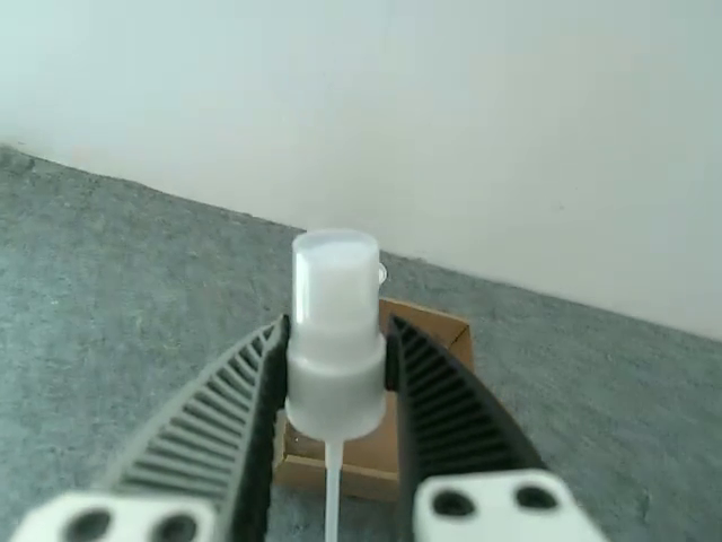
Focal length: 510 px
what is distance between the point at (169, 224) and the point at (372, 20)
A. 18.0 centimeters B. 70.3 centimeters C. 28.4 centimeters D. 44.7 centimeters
C

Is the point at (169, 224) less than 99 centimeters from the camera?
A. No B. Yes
B

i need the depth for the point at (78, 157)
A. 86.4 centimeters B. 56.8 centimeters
B

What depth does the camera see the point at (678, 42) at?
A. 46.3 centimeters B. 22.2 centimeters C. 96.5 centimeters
A

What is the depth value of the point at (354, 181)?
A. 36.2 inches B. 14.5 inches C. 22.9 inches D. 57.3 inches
C

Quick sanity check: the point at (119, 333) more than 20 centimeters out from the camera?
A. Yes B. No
A

